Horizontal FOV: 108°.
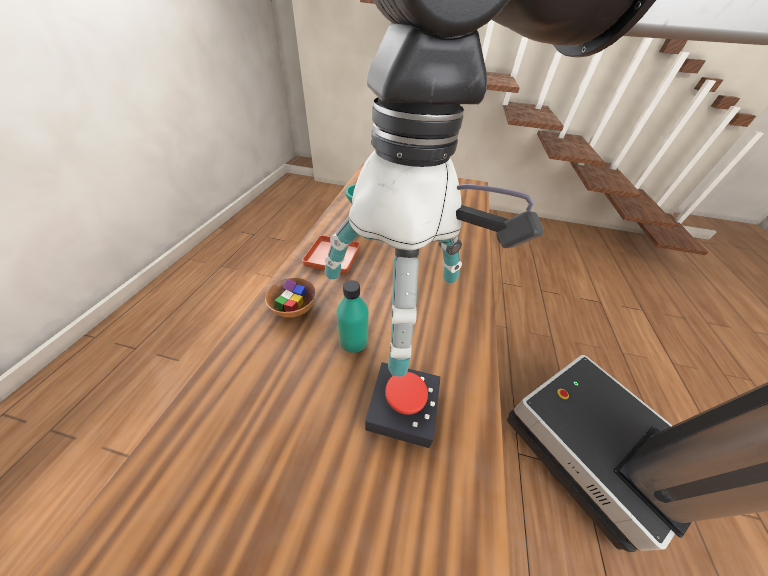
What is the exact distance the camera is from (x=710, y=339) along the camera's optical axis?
184.2cm

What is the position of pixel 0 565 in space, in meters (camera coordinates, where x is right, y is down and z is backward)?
(-1.330, 0.962, -0.964)

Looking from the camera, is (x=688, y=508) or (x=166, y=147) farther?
(x=166, y=147)

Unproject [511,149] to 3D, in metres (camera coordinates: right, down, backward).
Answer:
(1.160, -1.260, -2.529)

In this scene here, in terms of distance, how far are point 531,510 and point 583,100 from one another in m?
2.78

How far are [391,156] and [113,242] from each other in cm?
241.1

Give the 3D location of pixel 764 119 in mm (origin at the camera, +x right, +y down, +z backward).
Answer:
(3374, -1494, -2465)

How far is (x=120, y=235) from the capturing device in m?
1.84

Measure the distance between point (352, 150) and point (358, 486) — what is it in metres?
3.00

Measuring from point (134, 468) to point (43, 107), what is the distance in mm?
1985

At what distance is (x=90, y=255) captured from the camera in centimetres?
170.1

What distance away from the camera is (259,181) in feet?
10.21

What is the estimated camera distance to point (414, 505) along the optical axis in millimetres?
437

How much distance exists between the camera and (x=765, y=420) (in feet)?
2.22

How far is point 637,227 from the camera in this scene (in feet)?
8.94

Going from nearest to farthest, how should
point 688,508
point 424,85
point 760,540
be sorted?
point 424,85
point 688,508
point 760,540

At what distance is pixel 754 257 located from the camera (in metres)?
2.56

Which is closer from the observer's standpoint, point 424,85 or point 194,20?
point 424,85

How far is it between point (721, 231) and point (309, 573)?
447.0cm

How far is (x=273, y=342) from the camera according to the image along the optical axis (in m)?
0.64

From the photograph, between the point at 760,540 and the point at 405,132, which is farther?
the point at 760,540

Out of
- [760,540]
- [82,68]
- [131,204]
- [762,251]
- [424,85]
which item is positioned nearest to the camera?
[424,85]

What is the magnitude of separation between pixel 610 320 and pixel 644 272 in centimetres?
81.0
